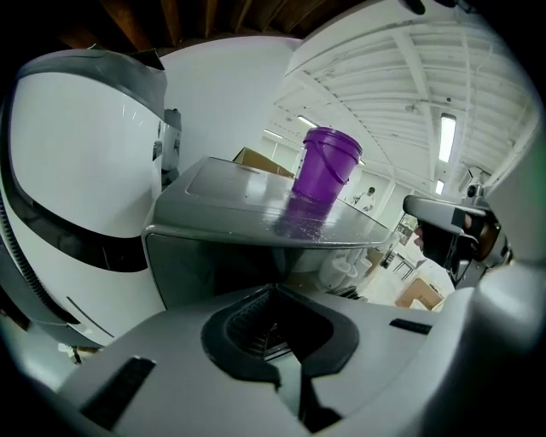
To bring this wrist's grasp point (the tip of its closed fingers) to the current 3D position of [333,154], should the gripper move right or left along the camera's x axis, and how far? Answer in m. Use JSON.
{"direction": "right", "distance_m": 0.134}

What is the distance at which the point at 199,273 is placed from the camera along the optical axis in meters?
0.096

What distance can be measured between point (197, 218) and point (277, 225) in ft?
0.222

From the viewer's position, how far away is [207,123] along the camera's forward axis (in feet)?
3.226

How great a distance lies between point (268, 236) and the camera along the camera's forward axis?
0.323 ft

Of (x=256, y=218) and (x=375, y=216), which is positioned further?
(x=375, y=216)

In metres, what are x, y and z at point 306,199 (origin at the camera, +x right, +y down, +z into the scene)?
(0.072, -0.041, 0.266)

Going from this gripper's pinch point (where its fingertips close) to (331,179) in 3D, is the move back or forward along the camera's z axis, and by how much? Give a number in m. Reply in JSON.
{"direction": "forward", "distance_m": 0.186}

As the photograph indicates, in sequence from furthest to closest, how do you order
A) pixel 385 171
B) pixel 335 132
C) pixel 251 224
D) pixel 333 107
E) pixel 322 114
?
1. pixel 385 171
2. pixel 322 114
3. pixel 333 107
4. pixel 335 132
5. pixel 251 224

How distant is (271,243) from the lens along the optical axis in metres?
0.098

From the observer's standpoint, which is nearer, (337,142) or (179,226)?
(179,226)

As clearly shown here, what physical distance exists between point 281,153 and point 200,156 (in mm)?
6912

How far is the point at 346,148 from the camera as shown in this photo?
0.837 ft

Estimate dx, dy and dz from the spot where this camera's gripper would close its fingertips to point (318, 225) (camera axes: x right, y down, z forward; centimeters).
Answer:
(4.3, -4.6, 2.8)

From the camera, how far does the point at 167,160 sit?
694mm

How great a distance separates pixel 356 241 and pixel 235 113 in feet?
4.945

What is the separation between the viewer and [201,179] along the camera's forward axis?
0.163 metres

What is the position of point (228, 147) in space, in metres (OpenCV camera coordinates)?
(-0.470, -0.758, 1.221)

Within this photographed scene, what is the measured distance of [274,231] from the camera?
4.18 inches

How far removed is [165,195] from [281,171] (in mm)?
1172

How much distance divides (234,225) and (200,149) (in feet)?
4.515

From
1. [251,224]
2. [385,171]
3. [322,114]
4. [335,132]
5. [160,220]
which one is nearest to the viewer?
[160,220]

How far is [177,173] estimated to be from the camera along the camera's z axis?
93.4cm

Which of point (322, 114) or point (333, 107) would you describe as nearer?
point (333, 107)

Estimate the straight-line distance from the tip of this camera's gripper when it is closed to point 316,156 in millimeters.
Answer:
290

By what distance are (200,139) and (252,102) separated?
658 millimetres

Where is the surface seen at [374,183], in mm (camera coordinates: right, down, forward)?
(4594, -1569, 4798)
